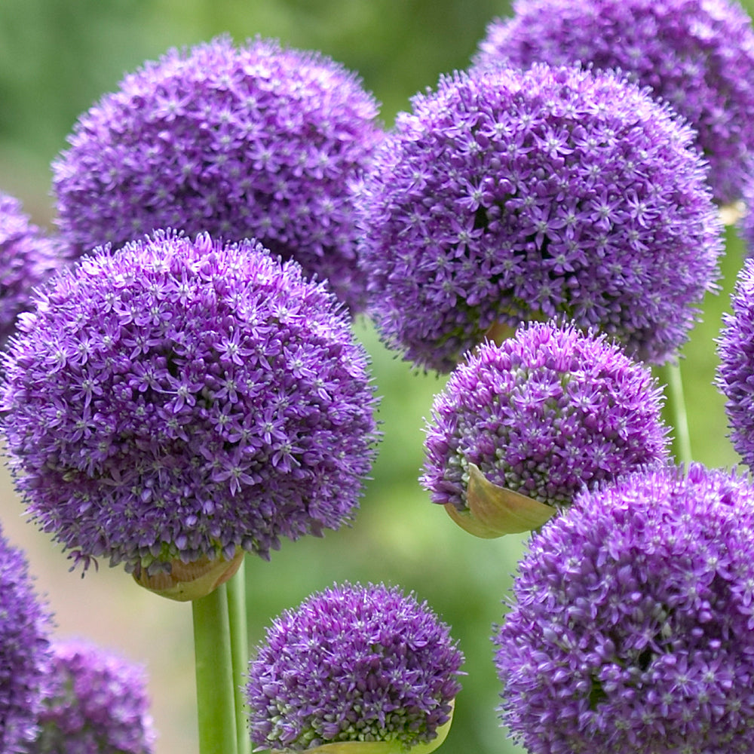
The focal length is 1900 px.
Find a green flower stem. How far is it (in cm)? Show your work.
Position in the image: (676, 413)
Edge pixels: (669, 363), (685, 464)
Span in the image = sqrt((685 - 669)^2 + (464 - 363)^2) = 102 px
Physical span: about 3.2 cm
Depth = focal length * physical span / span in the image = 1900 * 3.2 / 102 = 59.6 cm
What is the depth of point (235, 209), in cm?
59.2
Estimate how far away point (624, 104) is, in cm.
56.3
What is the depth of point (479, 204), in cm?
55.6
